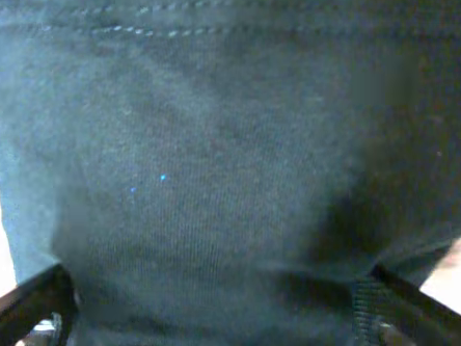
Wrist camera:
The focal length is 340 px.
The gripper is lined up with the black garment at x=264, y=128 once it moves 1.1 cm to the right and 4.6 cm up.
